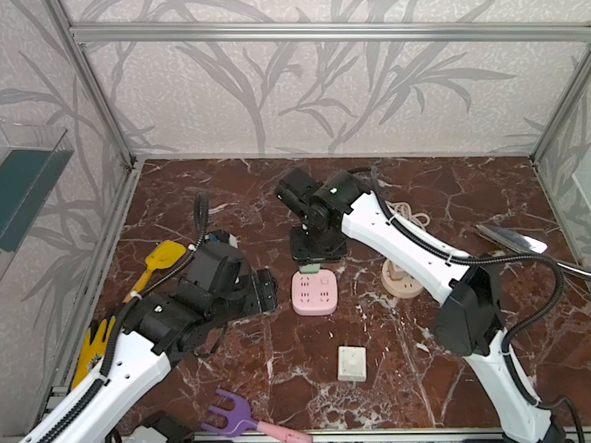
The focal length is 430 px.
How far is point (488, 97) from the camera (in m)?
1.143
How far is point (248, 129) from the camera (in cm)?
121.8
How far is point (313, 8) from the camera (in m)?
0.951
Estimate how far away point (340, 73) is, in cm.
107.9
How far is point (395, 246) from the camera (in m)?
0.589
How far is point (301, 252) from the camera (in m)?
0.776
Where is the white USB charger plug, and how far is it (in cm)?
(351, 362), 84.4 cm
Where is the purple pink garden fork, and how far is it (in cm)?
(239, 422), 78.0 cm
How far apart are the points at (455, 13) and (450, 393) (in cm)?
80.5
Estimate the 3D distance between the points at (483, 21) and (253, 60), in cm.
54.1
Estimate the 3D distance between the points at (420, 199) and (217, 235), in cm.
62.3
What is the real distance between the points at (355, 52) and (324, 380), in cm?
73.9
